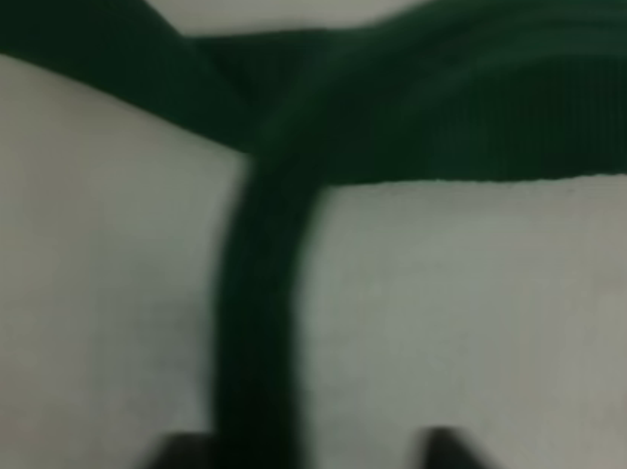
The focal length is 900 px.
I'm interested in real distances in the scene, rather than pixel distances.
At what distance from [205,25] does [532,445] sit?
0.174 m

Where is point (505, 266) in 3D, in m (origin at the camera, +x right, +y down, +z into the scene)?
(0.064, 0.011, 0.304)

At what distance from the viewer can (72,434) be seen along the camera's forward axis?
27.1 cm

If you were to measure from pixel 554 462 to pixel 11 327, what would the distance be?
182 mm

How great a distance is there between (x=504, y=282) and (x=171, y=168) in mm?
116

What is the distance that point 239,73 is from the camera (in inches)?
11.20

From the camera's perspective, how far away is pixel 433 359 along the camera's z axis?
0.979 ft

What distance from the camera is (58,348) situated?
27.1 cm

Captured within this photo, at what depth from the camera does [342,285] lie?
0.967 ft

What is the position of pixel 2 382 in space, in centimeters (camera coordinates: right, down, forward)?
(-9.3, 4.4, 26.8)

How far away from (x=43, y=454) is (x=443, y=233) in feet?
0.474

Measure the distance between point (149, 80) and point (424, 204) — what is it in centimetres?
9.7

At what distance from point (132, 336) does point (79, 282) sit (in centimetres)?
2.3

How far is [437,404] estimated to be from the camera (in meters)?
0.298

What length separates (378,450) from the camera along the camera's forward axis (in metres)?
0.294

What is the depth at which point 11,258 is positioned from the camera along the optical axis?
0.270 m

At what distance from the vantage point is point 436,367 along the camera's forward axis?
0.299 metres

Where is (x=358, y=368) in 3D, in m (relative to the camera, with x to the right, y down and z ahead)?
(0.015, 0.044, 0.294)
